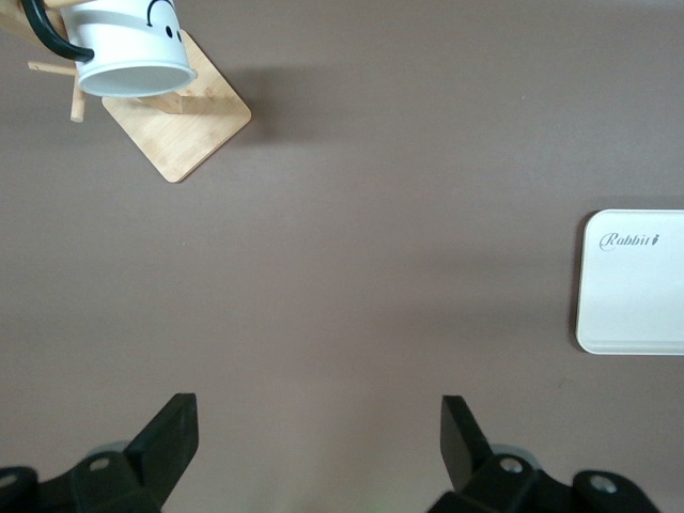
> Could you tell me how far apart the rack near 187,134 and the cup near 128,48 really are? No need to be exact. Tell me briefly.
The rack near 187,134 and the cup near 128,48 are 29 centimeters apart.
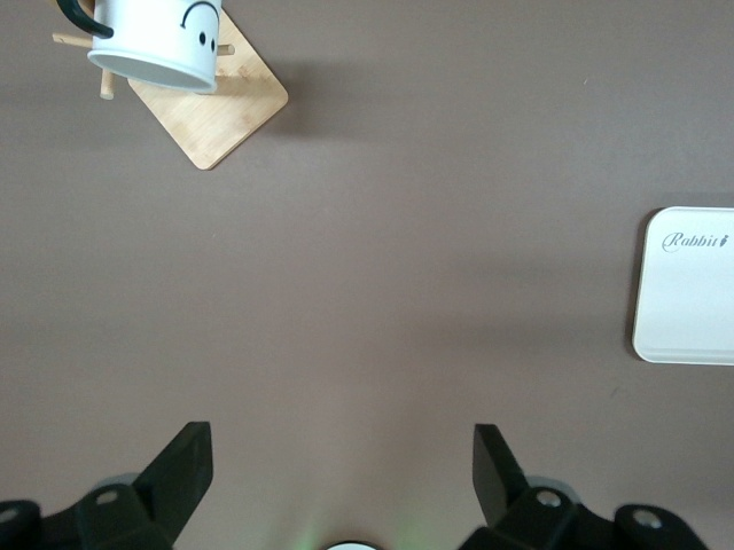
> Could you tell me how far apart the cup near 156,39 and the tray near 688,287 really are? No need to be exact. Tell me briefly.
The cup near 156,39 and the tray near 688,287 are 70 centimeters apart.
